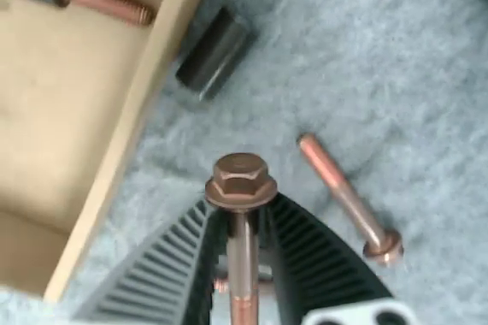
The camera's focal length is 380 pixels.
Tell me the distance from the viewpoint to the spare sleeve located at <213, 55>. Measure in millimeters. 150
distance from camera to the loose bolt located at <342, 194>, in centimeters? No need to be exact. 18
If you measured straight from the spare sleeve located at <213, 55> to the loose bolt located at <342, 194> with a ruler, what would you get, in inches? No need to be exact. 3
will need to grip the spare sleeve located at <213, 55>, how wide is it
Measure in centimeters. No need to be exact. 2
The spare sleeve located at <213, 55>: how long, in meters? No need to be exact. 0.03
